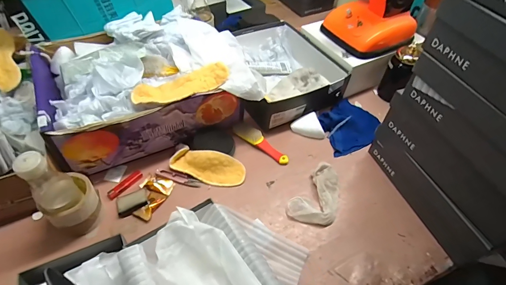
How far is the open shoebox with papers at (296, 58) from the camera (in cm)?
86.7
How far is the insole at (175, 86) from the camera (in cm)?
64.1
